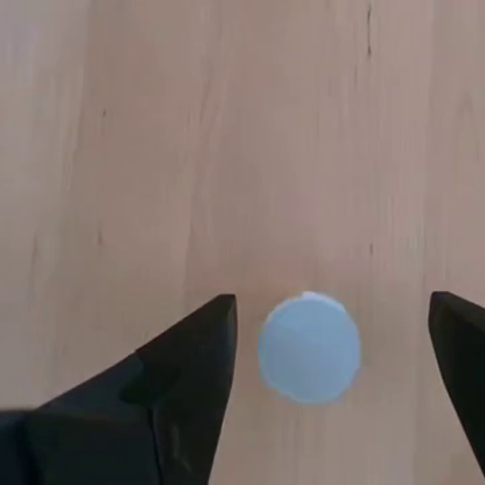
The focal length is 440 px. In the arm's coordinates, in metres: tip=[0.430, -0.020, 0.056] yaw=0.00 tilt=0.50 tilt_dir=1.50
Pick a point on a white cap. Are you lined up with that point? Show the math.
White cap: pixel (307, 337)
Spot straight below the gripper: (341, 313)
Error right in the picture ~ -0.009 m
Error up in the picture ~ -0.006 m
Picture right, in the arm's axes = (cos(yaw), sin(yaw)) = (cos(0.00), sin(0.00)) = (1.000, 0.000)
Picture up, in the arm's axes = (-sin(yaw), cos(yaw)) = (0.000, 1.000)
Move = error right * picture right + error up * picture up = -0.009 * (1.000, 0.000) + (-0.006) * (0.000, 1.000) = (-0.009, -0.006) m
Target = tip + move = (0.430, -0.020) + (-0.009, -0.006) = (0.421, -0.026) m
Length of the move = sqrt((-0.009)**2 + (-0.006)**2) = 0.011 m
Lined up (within 0.02 m)? 0.011 < 0.02, so yes
